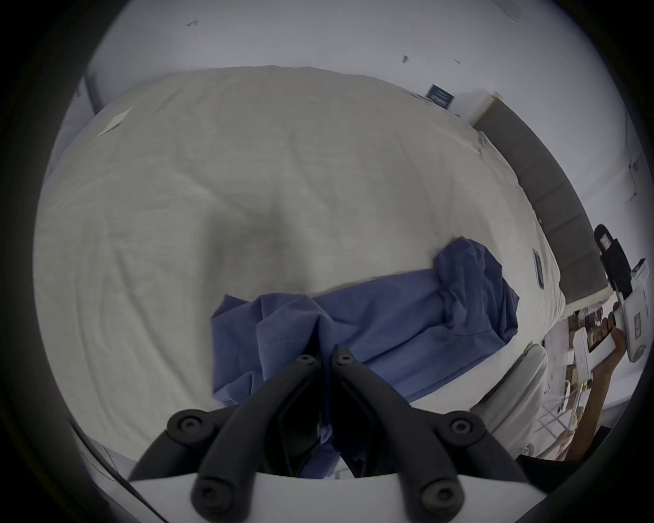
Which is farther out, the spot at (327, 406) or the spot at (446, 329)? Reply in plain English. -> The spot at (446, 329) is further away.
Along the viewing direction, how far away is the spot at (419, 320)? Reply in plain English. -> Close to 0.226 m.
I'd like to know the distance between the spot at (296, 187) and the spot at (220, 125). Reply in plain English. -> Roughly 0.224 m.
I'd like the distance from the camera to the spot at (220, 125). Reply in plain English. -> The spot at (220, 125) sits about 0.270 m away.
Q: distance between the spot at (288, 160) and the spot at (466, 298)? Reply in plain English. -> Close to 0.348 m.
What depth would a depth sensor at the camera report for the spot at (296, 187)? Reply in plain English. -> Approximately 0.258 m.
